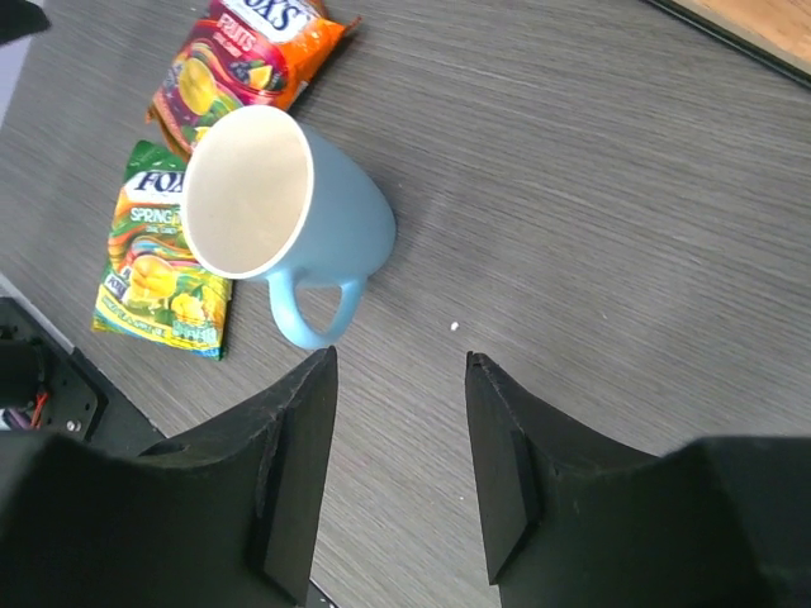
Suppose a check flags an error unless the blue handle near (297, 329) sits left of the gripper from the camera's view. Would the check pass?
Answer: yes
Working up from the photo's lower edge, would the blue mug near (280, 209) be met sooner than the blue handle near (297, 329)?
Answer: no
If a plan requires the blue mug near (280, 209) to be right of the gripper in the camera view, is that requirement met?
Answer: no
